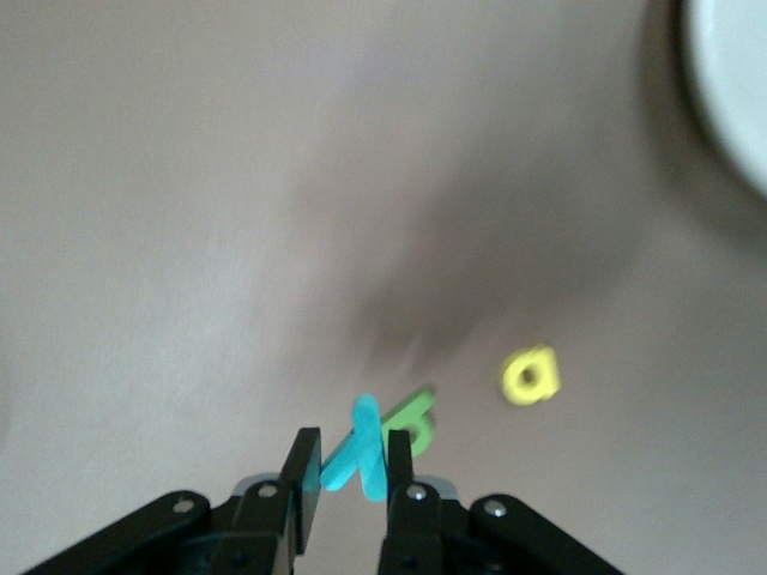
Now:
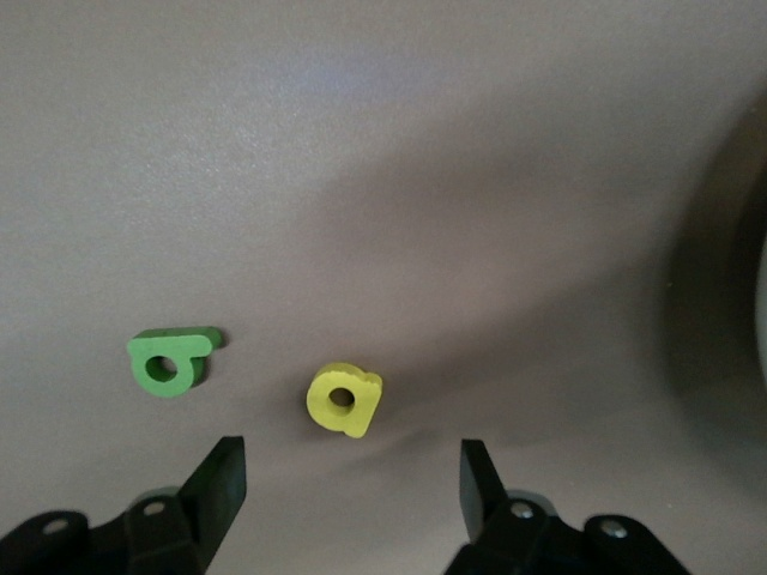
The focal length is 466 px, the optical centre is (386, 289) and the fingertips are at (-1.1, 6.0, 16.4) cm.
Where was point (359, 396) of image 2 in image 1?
[539, 366]
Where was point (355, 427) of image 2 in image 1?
[548, 388]
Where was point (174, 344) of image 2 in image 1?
[406, 413]
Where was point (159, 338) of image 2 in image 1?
[396, 415]
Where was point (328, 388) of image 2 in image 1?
[515, 376]
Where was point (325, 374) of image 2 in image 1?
[508, 368]
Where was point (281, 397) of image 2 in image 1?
[488, 403]
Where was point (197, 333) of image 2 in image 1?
[415, 397]
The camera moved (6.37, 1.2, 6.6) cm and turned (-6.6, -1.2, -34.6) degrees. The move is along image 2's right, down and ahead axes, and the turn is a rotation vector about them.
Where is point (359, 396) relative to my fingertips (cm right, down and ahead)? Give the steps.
In image 1: (539, 366)
Lens distortion: small
Without the rotation = (539, 366) rotated by (6.6, 1.2, 34.6) degrees = (491, 390)
Shift in x = 491 - 359 = 132 px
Pixels from centre = 491 - 386 = 105 px
Depth = (focal length × move right - pixels from centre × move ahead) / shift = (466 × 6.37 - 105 × 6.6) / 132 = (2968.42 - 693) / 132 = 2275.42 / 132 = 17.2 cm
Right of the camera = (x - centre x) × depth / focal length = (359 - 386) × 17.2 / 466 = -1.0 cm
Down from the camera = (y - centre y) × depth / focal length = (396 - 289) × 17.2 / 466 = 3.9 cm
From the fingertips = (right, down, depth) - fingertips = (-1.0, 3.9, 17.2) - (-1.1, 6.0, 16.4) = (0.1, -2.1, 0.8) cm
Between the fingers? no
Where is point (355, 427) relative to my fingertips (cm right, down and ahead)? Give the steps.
In image 1: (548, 388)
Lens distortion: small
Without the rotation = (548, 388) rotated by (6.6, 1.2, 34.6) degrees = (486, 412)
Shift in x = 486 - 355 = 131 px
Pixels from centre = 486 - 386 = 100 px
Depth = (focal length × move right - pixels from centre × move ahead) / shift = (466 × 6.37 - 100 × 6.6) / 131 = (2968.42 - 660) / 131 = 2308.42 / 131 = 17.6 cm
Right of the camera = (x - centre x) × depth / focal length = (355 - 386) × 17.6 / 466 = -1.2 cm
Down from the camera = (y - centre y) × depth / focal length = (427 - 289) × 17.6 / 466 = 5.2 cm
From the fingertips = (right, down, depth) - fingertips = (-1.2, 5.2, 17.6) - (-1.1, 6.0, 16.4) = (-0.1, -0.8, 1.2) cm
Between the fingers? maybe
